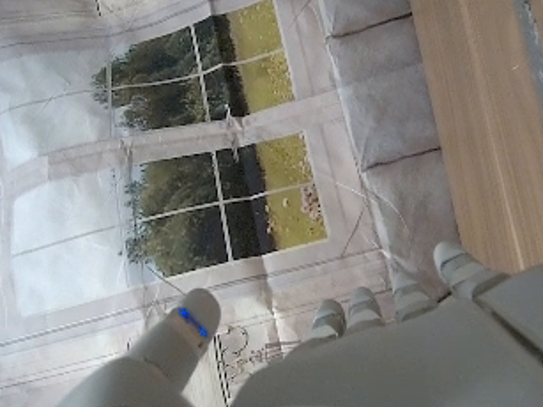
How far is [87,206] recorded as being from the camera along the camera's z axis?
0.533m

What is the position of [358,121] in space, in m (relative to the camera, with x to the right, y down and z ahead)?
(0.119, -0.101, 0.532)

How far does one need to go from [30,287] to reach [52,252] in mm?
52

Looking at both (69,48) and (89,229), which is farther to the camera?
(69,48)

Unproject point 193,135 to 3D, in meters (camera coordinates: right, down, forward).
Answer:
(-0.104, -0.084, 0.558)

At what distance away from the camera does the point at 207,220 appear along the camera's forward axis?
514 mm

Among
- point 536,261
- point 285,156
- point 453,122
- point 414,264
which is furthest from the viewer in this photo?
point 285,156

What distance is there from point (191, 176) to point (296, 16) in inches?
10.23

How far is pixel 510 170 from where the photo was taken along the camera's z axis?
1.015 ft

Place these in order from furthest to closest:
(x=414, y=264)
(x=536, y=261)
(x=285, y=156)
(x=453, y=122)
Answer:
1. (x=285, y=156)
2. (x=414, y=264)
3. (x=453, y=122)
4. (x=536, y=261)

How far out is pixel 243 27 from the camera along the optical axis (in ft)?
1.963

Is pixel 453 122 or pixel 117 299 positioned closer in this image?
pixel 453 122

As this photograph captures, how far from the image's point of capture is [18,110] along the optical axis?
592mm

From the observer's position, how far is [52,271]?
52.9 centimetres

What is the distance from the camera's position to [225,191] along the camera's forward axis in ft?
1.730

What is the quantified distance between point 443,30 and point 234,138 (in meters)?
0.285

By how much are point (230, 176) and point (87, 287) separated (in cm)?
22.2

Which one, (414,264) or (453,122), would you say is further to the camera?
(414,264)

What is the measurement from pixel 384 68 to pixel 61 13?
49.9cm

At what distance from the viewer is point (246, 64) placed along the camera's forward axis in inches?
23.08

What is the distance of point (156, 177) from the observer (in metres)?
0.537

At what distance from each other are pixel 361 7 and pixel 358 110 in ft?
0.464

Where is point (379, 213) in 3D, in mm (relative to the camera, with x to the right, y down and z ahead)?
(140, 12, 496)
